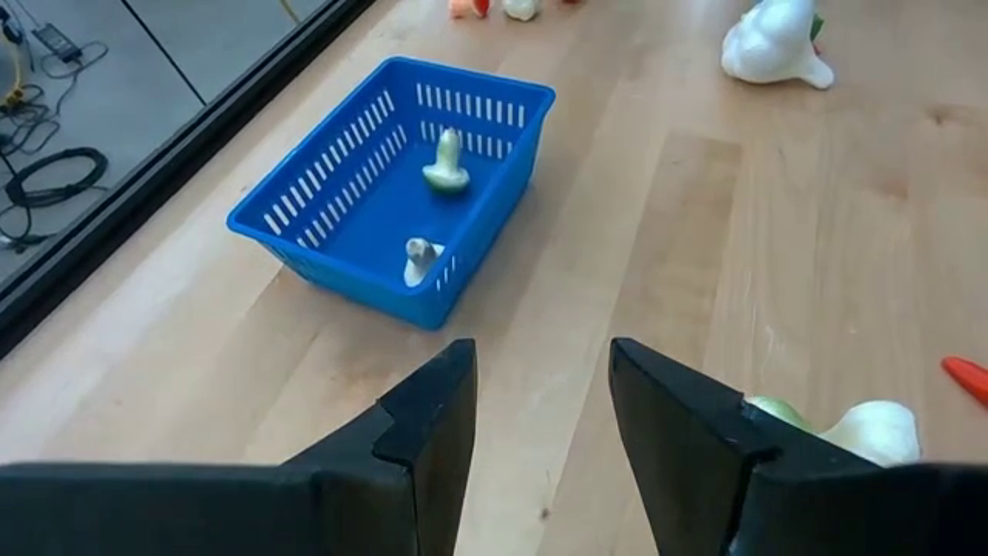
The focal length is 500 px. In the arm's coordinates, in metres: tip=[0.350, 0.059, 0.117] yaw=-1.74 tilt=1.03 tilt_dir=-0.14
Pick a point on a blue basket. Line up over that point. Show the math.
Blue basket: at (394, 186)
Spot straight below the gripper: (540, 517)
Error right in the image ≈ -0.082 m
Error up in the image ≈ 0.195 m
Image right, in the arm's axes = (cos(yaw), sin(yaw)) = (cos(-1.74), sin(-1.74)) = (-0.168, -0.986)
Image up, in the arm's axes = (-sin(yaw), cos(yaw)) = (0.986, -0.168)
Move = error right × image right + error up × image up = -0.082 × (-0.168, -0.986) + 0.195 × (0.986, -0.168) = (0.206, 0.048) m
Target = tip + move = (0.350, 0.059) + (0.206, 0.048) = (0.556, 0.107) m
Distance to move = √(0.206² + 0.048²) = 0.212 m
Lined up to begin with (within 0.02 m)? 0.212 ≥ 0.02, so no
